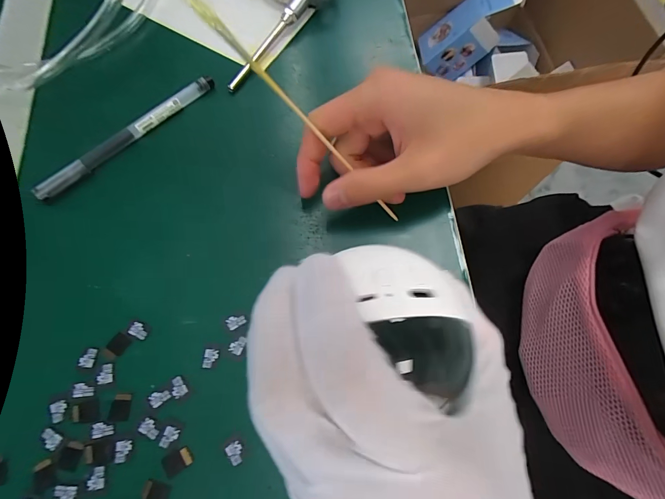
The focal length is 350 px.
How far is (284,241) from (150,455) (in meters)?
0.144

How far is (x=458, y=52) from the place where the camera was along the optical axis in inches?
35.19

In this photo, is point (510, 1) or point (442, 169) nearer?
point (442, 169)

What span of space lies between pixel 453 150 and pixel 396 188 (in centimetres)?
3.8

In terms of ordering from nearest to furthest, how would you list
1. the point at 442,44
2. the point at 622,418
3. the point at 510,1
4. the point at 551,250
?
the point at 622,418 < the point at 551,250 < the point at 510,1 < the point at 442,44

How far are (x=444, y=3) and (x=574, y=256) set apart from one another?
32.33 inches

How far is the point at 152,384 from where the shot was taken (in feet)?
0.677

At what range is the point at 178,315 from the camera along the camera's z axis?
219mm

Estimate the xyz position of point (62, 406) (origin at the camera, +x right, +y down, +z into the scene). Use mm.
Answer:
(-156, 90, 202)

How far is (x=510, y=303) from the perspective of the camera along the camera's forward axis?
0.390 meters

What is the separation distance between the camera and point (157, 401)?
20.3 cm

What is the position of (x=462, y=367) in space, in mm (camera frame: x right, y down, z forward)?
(48, 44, 131)

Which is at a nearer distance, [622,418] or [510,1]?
[622,418]

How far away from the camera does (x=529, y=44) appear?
2.964ft

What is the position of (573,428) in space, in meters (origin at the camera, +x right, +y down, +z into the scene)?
(0.222, 0.165, 0.324)

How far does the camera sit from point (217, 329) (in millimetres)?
217

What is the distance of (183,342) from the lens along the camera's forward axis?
0.702 ft

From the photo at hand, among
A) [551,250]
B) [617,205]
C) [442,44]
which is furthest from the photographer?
[442,44]

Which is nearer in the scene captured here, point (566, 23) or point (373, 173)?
point (373, 173)

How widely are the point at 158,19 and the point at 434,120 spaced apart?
31.1 cm

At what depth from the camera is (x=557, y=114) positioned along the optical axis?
219mm

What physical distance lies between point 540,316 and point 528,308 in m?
0.017

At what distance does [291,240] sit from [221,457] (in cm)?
13.2
